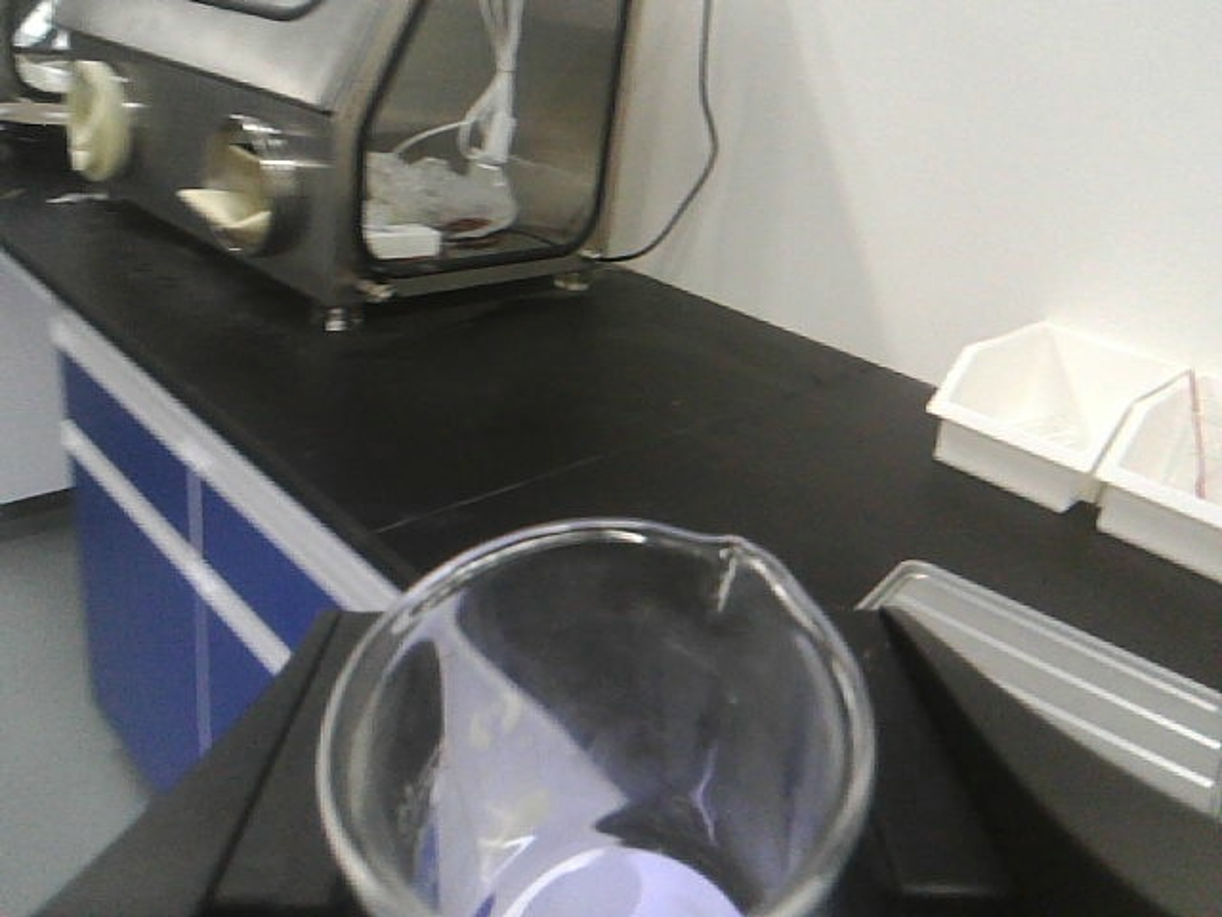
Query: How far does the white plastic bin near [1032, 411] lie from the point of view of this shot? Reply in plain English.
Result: The white plastic bin near [1032, 411] has a depth from the camera of 103.0 centimeters.
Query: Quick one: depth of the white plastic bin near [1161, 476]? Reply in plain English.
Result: Seen from the camera, the white plastic bin near [1161, 476] lies at a depth of 88.8 centimeters.
